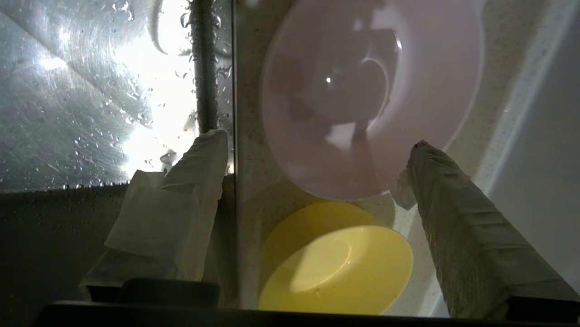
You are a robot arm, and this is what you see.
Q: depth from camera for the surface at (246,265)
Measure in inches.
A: 9.6in
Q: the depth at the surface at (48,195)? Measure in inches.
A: 13.9in
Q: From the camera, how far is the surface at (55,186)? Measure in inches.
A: 14.0in
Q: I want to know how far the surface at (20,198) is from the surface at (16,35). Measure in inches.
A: 7.4in
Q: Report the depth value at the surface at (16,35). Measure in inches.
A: 11.5in
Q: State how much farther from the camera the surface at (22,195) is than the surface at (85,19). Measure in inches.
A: 2.5in
